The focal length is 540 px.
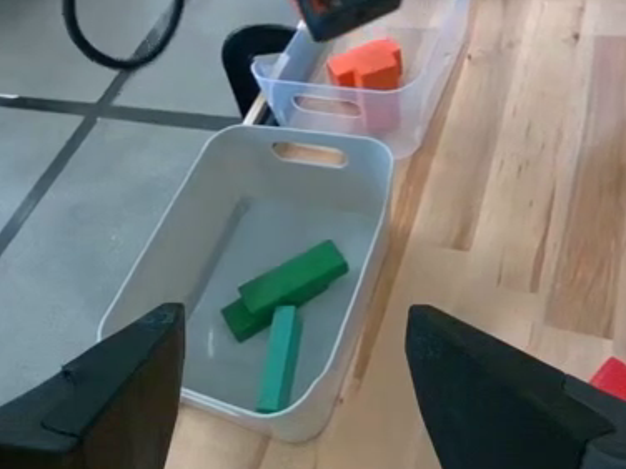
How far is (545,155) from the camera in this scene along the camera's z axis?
1.416 ft

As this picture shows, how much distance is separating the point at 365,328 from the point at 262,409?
0.298 feet

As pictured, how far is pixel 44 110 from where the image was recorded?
2287 mm

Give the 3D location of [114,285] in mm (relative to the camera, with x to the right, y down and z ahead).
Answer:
(-619, 158, 1623)

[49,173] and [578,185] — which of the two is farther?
[49,173]

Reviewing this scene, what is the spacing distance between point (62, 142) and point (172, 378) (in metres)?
2.30

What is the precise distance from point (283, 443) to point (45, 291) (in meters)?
1.58

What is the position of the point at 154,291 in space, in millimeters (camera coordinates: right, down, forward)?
(-108, 39, 358)

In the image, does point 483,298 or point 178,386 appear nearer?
point 178,386

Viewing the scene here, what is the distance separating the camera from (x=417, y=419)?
33.3 centimetres

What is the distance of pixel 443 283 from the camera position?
38.4 cm

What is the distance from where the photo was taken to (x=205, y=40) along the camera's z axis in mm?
2335

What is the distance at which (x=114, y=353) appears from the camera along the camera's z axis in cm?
7.7

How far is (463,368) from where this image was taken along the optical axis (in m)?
0.09

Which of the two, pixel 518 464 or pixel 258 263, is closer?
pixel 518 464

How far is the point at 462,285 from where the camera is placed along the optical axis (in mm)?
381

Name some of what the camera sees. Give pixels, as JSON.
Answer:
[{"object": "clear bin", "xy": [222, 283]}]

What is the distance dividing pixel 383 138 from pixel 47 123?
7.163ft
